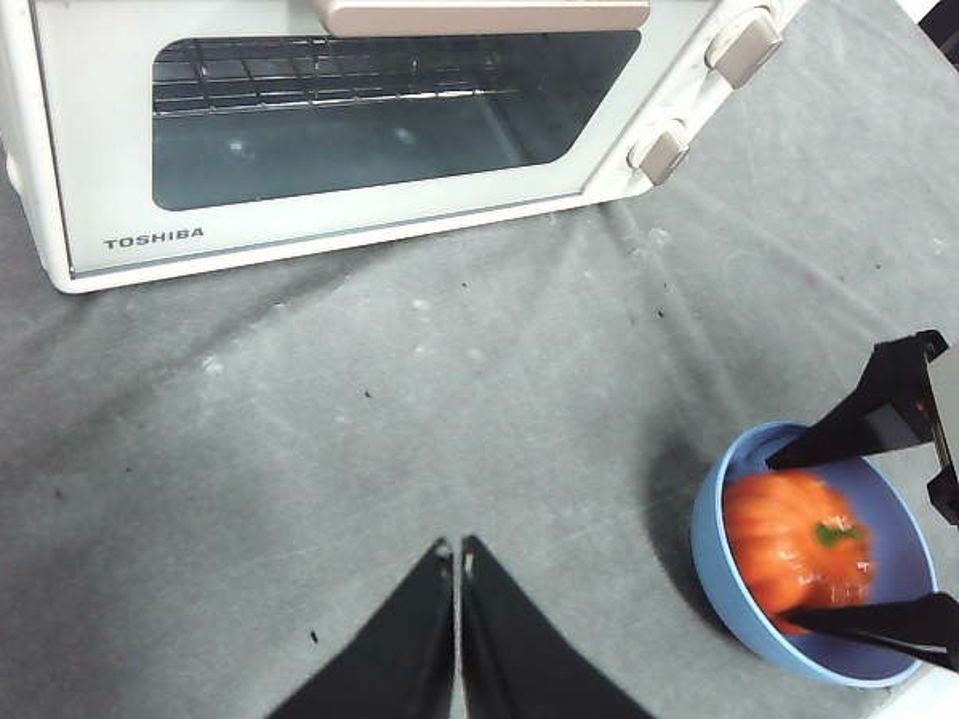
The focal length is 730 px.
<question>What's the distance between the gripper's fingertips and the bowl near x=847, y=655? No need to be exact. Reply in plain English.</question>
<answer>About 340 mm.</answer>
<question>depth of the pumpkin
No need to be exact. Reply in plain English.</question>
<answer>About 362 mm.</answer>
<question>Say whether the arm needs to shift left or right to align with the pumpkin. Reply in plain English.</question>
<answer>Right!</answer>
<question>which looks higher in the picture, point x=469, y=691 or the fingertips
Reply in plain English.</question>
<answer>In the picture, the fingertips appear higher than point x=469, y=691.</answer>
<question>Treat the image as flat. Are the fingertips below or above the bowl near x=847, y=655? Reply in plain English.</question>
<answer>The fingertips appear above the bowl near x=847, y=655 in the image.</answer>
